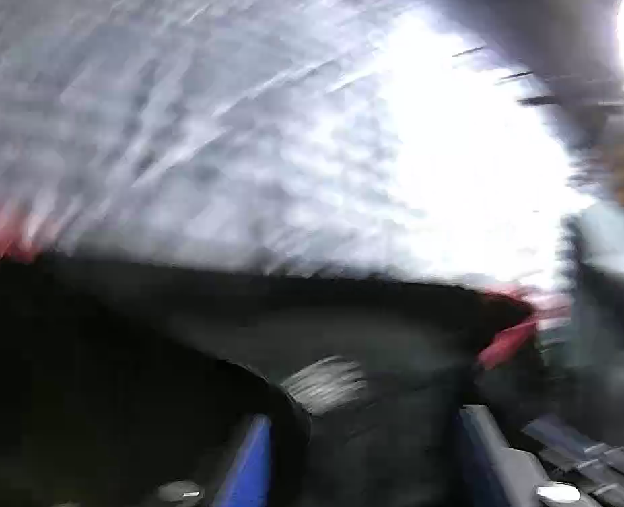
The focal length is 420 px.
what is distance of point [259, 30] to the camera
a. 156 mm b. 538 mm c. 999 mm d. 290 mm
d. 290 mm

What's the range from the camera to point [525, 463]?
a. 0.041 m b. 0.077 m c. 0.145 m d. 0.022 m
b. 0.077 m

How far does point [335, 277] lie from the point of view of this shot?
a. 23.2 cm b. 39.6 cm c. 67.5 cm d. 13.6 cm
a. 23.2 cm

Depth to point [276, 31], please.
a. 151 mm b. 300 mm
b. 300 mm

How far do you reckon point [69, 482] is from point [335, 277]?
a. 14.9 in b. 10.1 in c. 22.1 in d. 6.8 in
d. 6.8 in

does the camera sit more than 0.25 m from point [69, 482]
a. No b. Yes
a. No

